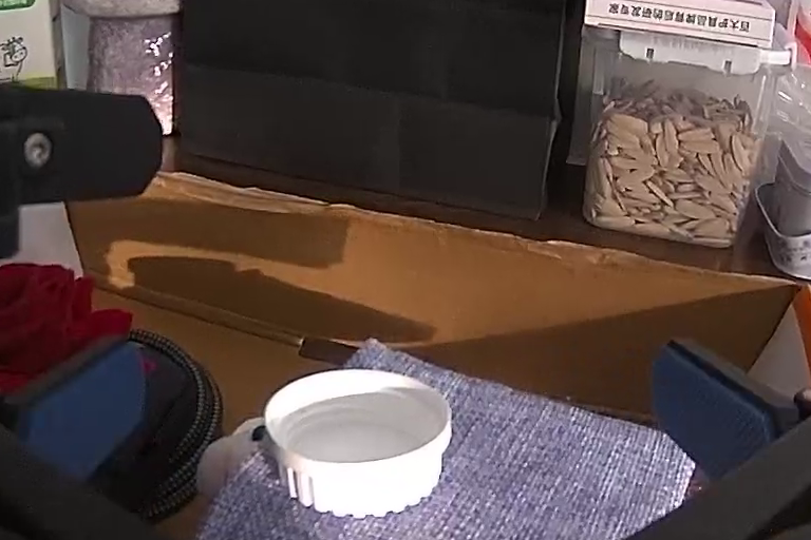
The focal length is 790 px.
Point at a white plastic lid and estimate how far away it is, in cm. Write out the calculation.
Pixel: (358, 439)
Edge pixels: (263, 444), (449, 444)
Size in pixels = 449 − 263 = 186 px
True size ≈ 4.0 cm
Distance from the camera = focal length × true size ÷ size in pixels = 790 × 4.0 ÷ 186 = 17.0 cm
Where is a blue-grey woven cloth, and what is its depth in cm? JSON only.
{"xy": [506, 486], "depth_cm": 16.3}
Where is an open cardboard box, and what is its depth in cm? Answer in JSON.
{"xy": [506, 275], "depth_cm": 28.6}
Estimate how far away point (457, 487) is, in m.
0.162
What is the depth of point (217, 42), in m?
0.512
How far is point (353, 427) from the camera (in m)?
0.168
